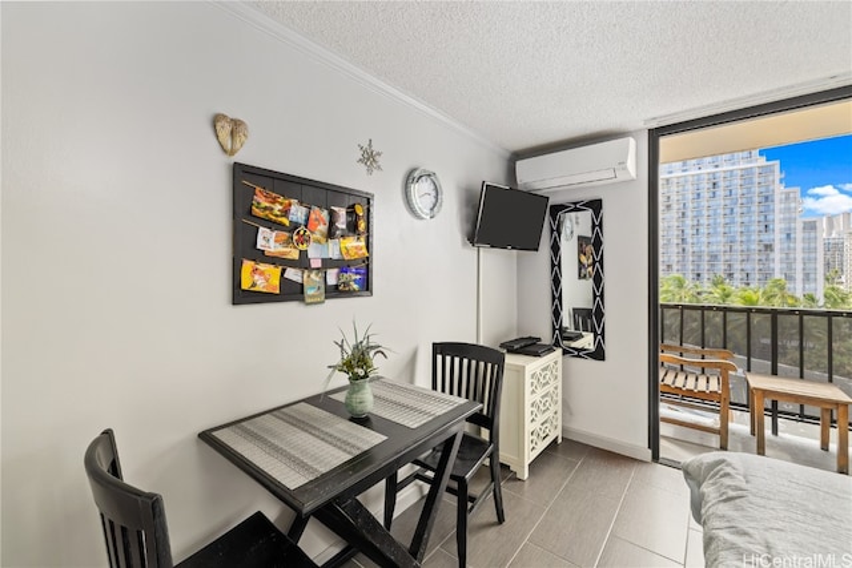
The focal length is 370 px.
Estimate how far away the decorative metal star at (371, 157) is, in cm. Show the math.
Edge pixels: (370, 138), (370, 175)
Physical span ≈ 20.1 cm
Span in pixels = 175 - 138 = 37 px
Distance = focal length · physical span / span in pixels = 370 · 20.1 / 37 = 201.0 cm
